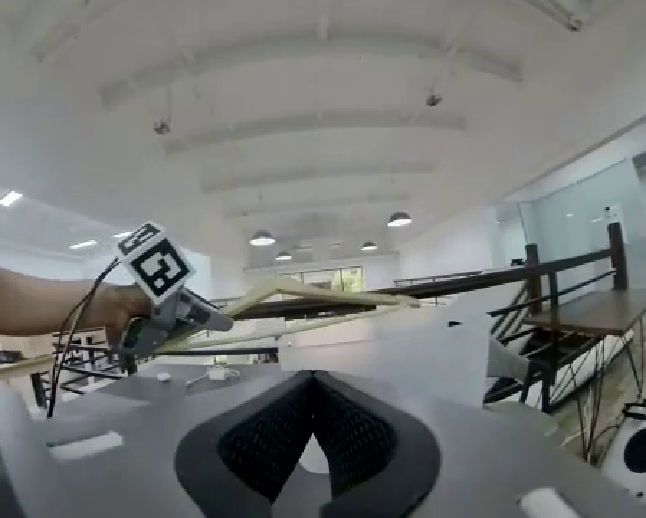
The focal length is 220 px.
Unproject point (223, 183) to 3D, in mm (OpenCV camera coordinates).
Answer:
(-2182, -1680, 4398)

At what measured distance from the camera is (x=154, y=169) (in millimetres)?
3053

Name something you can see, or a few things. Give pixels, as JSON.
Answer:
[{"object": "hanger", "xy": [314, 298]}]

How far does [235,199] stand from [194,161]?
4.996 ft

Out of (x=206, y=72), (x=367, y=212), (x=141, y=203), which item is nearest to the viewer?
(x=206, y=72)

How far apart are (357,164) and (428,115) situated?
5.595ft

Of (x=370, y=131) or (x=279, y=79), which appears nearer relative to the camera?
(x=279, y=79)

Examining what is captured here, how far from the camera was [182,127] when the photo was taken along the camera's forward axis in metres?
2.733

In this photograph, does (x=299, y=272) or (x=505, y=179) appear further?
(x=299, y=272)

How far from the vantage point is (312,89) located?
2.620 m

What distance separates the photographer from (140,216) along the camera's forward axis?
2.804 m

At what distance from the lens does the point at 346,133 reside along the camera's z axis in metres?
3.513

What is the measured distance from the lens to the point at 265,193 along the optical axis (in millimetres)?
5006

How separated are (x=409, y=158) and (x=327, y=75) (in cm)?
262.8

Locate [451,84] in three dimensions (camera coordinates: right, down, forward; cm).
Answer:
(190.6, -257.9, 245.8)

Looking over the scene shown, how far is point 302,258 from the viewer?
7742 mm

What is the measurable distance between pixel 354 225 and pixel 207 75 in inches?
231.88

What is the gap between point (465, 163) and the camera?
12.658 ft
